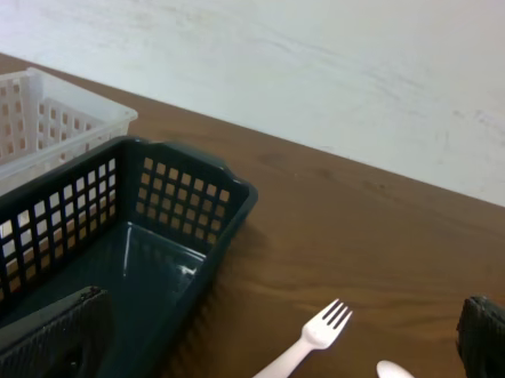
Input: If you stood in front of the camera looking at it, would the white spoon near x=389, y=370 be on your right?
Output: no
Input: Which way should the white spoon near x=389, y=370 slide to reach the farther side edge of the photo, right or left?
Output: left
